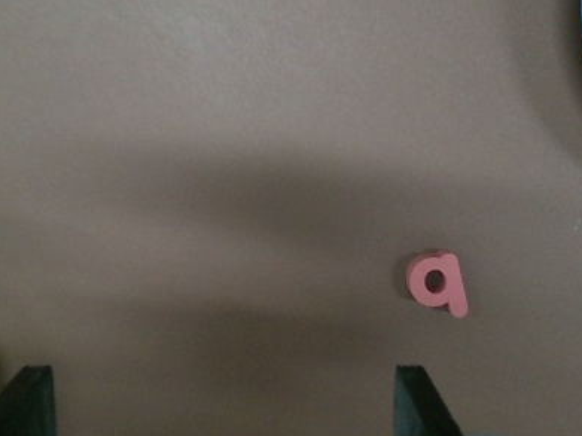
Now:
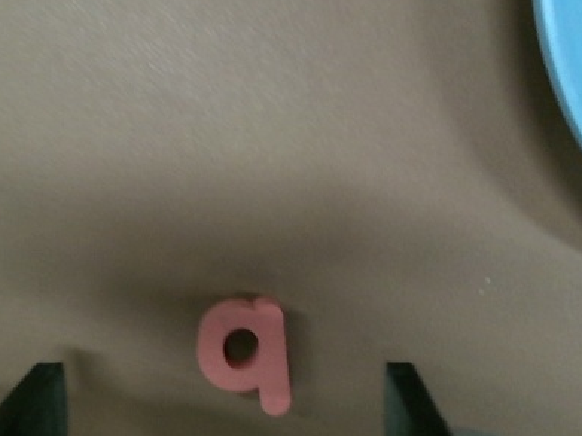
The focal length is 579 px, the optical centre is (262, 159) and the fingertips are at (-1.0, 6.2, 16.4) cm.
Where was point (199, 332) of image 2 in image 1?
[409, 274]
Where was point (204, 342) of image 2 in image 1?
[413, 280]
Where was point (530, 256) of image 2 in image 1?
out of view
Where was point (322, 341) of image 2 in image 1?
[480, 271]
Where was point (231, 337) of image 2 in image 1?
[428, 275]
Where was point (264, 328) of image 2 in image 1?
[447, 268]
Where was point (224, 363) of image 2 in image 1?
[426, 291]
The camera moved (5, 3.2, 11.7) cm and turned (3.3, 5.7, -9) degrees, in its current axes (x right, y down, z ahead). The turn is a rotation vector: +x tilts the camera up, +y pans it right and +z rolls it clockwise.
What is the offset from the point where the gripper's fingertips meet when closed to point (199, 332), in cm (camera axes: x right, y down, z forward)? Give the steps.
Same point in image 1: (409, 274)
Lens distortion: small
Without the rotation = (409, 274) rotated by (-3.3, -5.7, 9) degrees = (329, 324)
Shift in x = 329 - 199 = 130 px
Pixels from centre = 329 - 262 = 67 px
Depth = (focal length * move right - pixels from centre * move ahead) / shift = (579 * 5 - 67 * 11.7) / 130 = (2895 - 783.9) / 130 = 2111.1 / 130 = 16.2 cm
Right of the camera = (x - centre x) * depth / focal length = (199 - 262) * 16.2 / 579 = -1.8 cm
Down from the camera = (y - centre y) * depth / focal length = (332 - 159) * 16.2 / 579 = 4.8 cm
Offset = (right, down, depth) - fingertips = (-1.8, 4.8, 16.2) - (-1.0, 6.2, 16.4) = (-0.8, -1.4, -0.2) cm
Would the fingertips close on that exact spot? maybe
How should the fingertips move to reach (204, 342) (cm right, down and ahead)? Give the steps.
Same point in image 1: (413, 280)
Lens distortion: small
Without the rotation = (413, 280) rotated by (-3.3, -5.7, 9) degrees = (332, 330)
Shift in x = 332 - 204 = 128 px
Pixels from centre = 332 - 262 = 70 px
Depth = (focal length * move right - pixels from centre * move ahead) / shift = (579 * 5 - 70 * 11.7) / 128 = (2895 - 819) / 128 = 2076 / 128 = 16.2 cm
Right of the camera = (x - centre x) * depth / focal length = (204 - 262) * 16.2 / 579 = -1.6 cm
Down from the camera = (y - centre y) * depth / focal length = (342 - 159) * 16.2 / 579 = 5.1 cm
Offset = (right, down, depth) - fingertips = (-1.6, 5.1, 16.2) - (-1.0, 6.2, 16.4) = (-0.6, -1.1, -0.2) cm
Would the fingertips close on that exact spot? maybe
